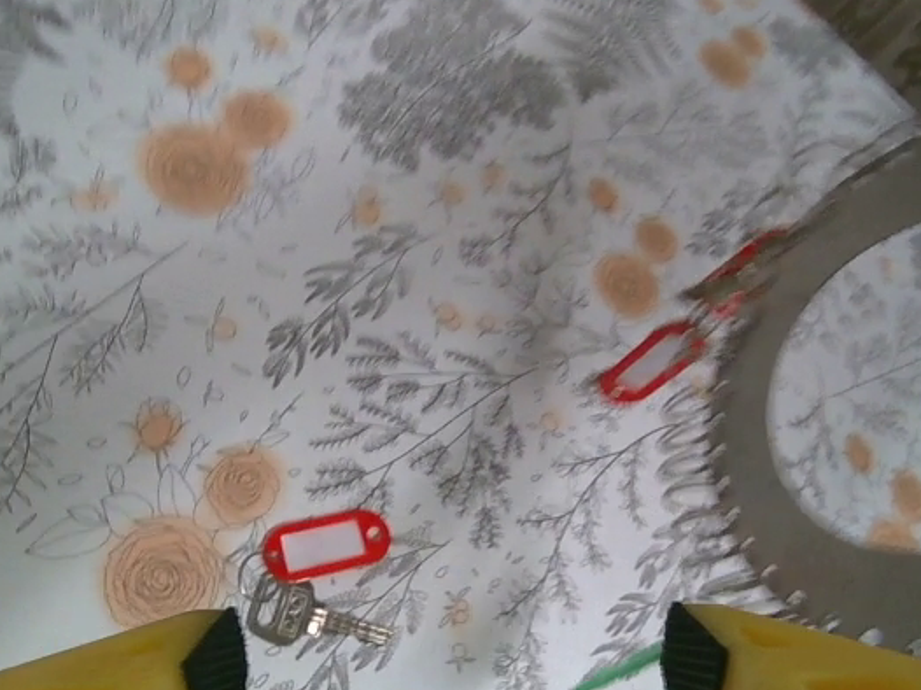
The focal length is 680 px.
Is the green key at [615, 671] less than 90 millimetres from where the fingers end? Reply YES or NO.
NO

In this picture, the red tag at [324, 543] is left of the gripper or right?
Left, judging by the image.

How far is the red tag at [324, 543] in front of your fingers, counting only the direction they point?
Roughly 138 millimetres ahead of the tips.

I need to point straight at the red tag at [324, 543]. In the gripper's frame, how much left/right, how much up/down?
Move 47 millimetres to the left and 95 millimetres down.

